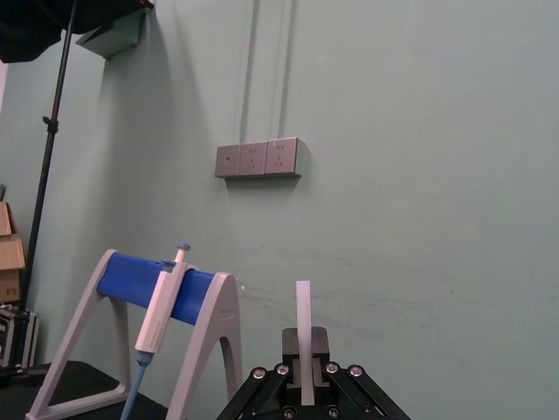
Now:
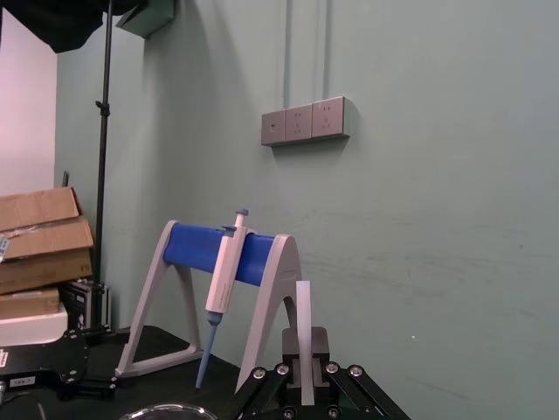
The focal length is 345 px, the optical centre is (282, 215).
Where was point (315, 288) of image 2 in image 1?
[259, 324]
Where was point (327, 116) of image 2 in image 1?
[281, 155]
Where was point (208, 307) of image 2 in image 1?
[138, 346]
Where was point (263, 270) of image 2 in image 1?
[199, 309]
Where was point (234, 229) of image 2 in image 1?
[173, 264]
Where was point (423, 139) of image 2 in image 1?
[368, 185]
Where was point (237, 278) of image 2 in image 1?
[172, 316]
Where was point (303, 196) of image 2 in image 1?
[253, 230]
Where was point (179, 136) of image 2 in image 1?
[132, 160]
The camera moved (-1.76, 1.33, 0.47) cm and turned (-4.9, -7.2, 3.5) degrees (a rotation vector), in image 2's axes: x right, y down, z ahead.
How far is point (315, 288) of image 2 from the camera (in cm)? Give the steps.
Same point in image 1: (259, 324)
Lens distortion: small
Corrected for the turn = (259, 324) rotated by (4.9, 7.2, -3.5) degrees = (308, 292)
Parallax in x = 308 - 315 = -7 px, too small to triangulate
Depth: about 86.5 cm
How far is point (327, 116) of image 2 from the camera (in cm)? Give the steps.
Same point in image 1: (281, 155)
Lens distortion: small
Corrected for the turn = (281, 155) rotated by (4.9, 7.2, -3.5) degrees = (320, 122)
Parallax in x = 320 - 327 = -7 px, too small to triangulate
Depth: about 80.6 cm
